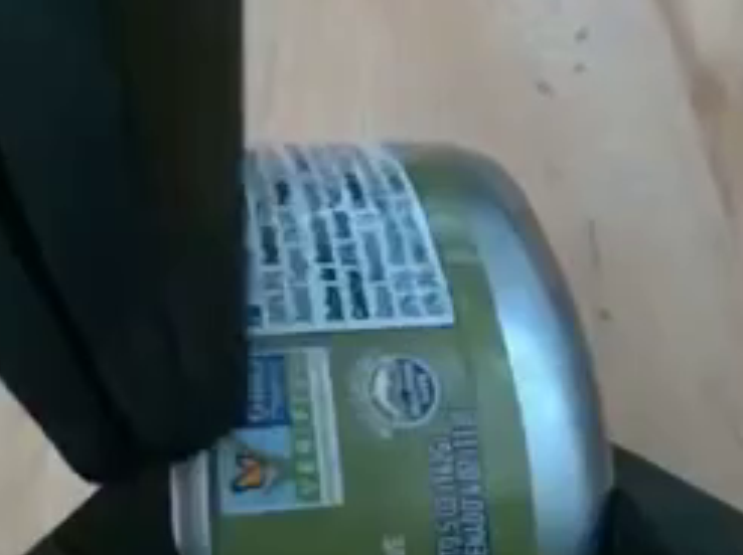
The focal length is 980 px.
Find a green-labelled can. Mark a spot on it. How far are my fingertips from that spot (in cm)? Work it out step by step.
Where the fingertips would meet: at (383, 450), depth ≈ 11.0 cm
Green-labelled can: at (382, 478), depth ≈ 8.0 cm
Ahead = object depth - fingertip depth = 8.0 - 11.0 = -3.0 cm
Right of the fingertips ≈ -0.3 cm
Down from the fingertips ≈ -0.3 cm
Total distance = √(ahead² + right² + down²) = √((-3.0)² + (-0.3)² + (-0.3)²) = 3.0 cm
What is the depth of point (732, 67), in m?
0.184
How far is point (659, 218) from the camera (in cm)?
17.6
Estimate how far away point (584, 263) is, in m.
0.178
